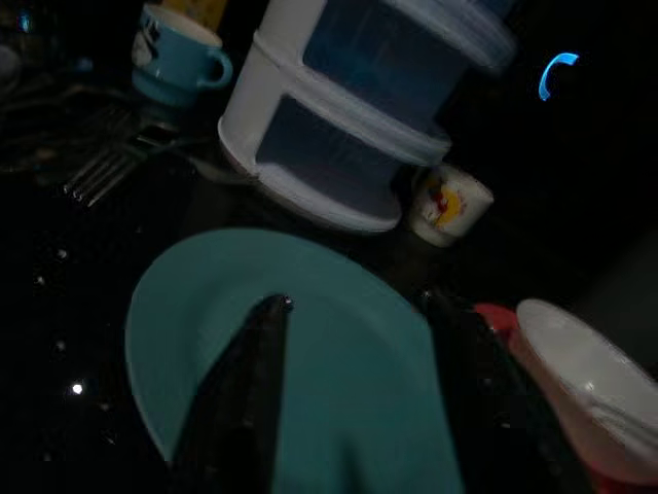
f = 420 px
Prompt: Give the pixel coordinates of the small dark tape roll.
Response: The camera can't see the small dark tape roll from here.

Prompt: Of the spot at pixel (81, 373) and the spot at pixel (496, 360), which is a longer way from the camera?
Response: It would be the spot at pixel (81, 373).

